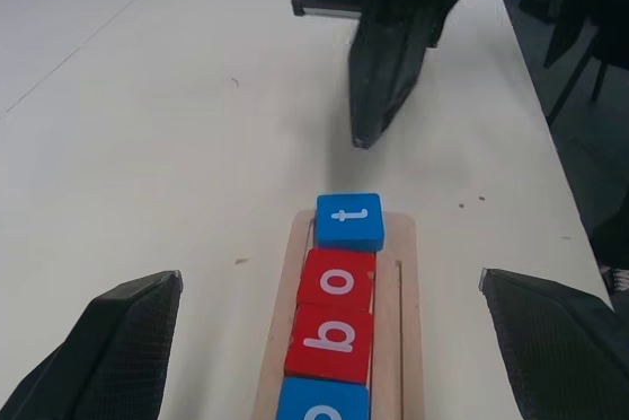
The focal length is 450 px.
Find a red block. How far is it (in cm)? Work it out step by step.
Pixel: (330, 349)
Opposite edges: (292, 338), (370, 348)
Size in pixels = √((370 - 292)² + (348 - 338)²) = 79 px
Physical size ≈ 2.9 cm
Distance = focal length × physical size / size in pixels = 450 × 2.9 / 79 = 16.5 cm
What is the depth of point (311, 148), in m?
0.274
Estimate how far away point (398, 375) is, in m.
0.167
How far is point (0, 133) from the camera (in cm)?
31.5
